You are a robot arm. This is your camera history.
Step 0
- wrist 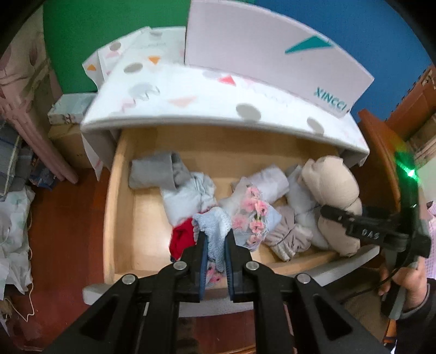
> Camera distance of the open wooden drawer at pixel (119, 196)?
About 20.2 centimeters.
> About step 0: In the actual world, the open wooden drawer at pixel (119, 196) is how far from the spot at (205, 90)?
The distance is about 18.2 centimeters.
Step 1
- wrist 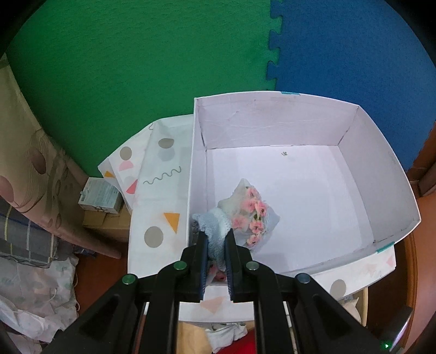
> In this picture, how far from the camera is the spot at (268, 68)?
That's 27.0 centimeters.
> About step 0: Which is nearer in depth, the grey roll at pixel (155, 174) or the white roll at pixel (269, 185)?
Closer: the grey roll
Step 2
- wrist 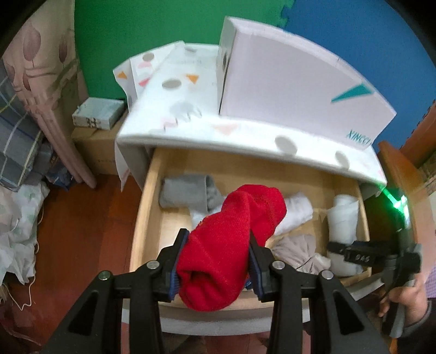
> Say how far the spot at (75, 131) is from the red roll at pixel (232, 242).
Straight line: 67.8 centimeters.
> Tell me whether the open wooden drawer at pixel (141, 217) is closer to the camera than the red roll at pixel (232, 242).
No.
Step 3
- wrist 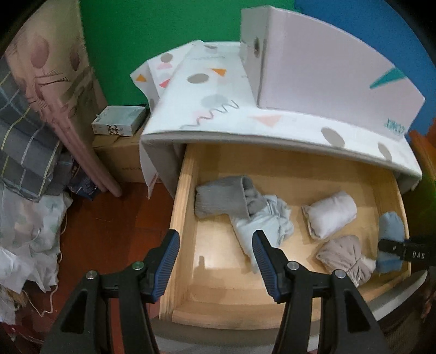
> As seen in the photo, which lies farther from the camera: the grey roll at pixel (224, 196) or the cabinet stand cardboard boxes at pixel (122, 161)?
My answer is the cabinet stand cardboard boxes.
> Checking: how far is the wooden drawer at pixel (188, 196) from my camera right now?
It's roughly 20.4 centimeters from the lens.
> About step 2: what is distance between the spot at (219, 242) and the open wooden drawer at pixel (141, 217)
14.7 centimeters or so.
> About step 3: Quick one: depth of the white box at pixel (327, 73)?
Estimated at 11.7 centimeters.
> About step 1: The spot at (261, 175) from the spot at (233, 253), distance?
Just about 18.7 centimeters.
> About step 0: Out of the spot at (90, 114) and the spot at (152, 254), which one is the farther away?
The spot at (152, 254) is more distant.
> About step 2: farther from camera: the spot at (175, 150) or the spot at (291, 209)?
Probably the spot at (175, 150).
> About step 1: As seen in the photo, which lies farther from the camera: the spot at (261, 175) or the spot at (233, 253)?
The spot at (261, 175) is farther.
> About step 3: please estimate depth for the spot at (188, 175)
21.5 centimeters, roughly.
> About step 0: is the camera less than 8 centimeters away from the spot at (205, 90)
No.
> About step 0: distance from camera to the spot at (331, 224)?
It's about 20.7 centimeters away.
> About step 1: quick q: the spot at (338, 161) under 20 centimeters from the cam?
No.
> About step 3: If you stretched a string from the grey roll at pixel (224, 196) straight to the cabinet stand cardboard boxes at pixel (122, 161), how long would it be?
Roughly 48.8 centimeters in a straight line.
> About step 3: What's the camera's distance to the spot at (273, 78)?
Close to 13.8 centimeters.
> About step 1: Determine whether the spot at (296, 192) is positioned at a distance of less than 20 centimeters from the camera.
No.
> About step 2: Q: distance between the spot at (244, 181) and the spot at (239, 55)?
approx 24.3 centimeters
